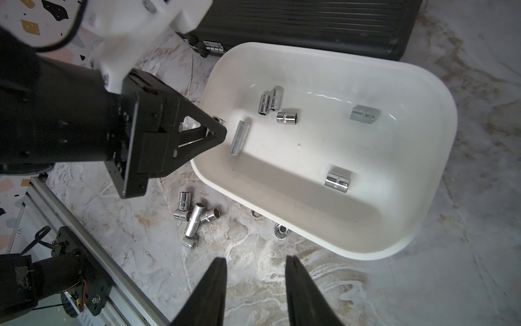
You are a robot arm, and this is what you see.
How far ahead, along the approach direction, is the short socket at (x=212, y=214) from the gripper fingers?
A: 1.6 centimetres
B: 3.4 centimetres
C: 14.4 centimetres
D: 7.0 centimetres
C: 14.4 centimetres

How should I move, left or right, to get my gripper in line with the short socket at (x=212, y=214)?
A: right
B: left
B: left

